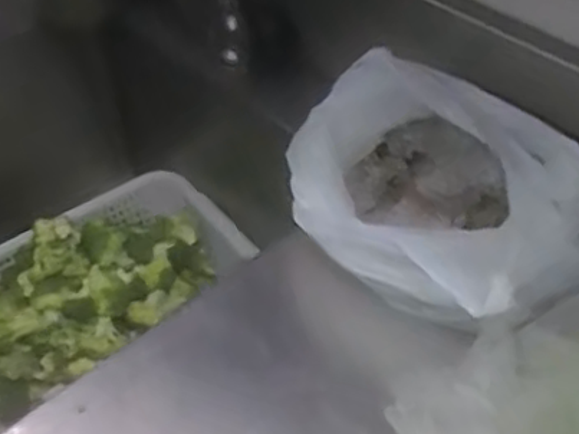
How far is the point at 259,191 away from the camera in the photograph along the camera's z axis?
1469 mm

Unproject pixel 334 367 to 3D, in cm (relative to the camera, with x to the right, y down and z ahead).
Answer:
(3.8, 13.0, 71.2)

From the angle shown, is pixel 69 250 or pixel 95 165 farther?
pixel 95 165

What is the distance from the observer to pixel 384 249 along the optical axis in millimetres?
685

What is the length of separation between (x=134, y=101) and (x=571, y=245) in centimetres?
82.7

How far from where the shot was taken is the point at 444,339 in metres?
0.756

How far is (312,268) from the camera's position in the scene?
2.575 ft

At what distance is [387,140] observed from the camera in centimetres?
79.3

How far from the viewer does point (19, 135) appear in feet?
4.072

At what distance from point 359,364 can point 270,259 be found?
141 millimetres

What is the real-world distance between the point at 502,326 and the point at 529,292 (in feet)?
0.126

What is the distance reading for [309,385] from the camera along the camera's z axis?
69.9cm

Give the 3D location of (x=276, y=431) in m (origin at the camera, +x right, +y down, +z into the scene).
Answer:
(-0.011, 0.174, 0.666)

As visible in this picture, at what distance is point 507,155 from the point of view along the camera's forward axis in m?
0.697

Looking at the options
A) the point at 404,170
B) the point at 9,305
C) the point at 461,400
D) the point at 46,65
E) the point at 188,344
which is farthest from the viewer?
the point at 46,65

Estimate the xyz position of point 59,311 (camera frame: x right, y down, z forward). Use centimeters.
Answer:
(-30.8, 12.6, 108.9)

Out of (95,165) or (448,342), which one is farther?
(95,165)

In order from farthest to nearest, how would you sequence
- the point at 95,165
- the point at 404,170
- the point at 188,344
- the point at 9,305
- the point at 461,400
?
the point at 95,165 > the point at 9,305 > the point at 404,170 > the point at 188,344 > the point at 461,400

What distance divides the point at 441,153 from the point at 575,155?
194 mm

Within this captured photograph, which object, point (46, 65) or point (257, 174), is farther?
point (257, 174)

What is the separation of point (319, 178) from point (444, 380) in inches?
11.25

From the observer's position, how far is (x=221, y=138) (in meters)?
1.391

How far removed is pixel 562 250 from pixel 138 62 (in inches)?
31.01
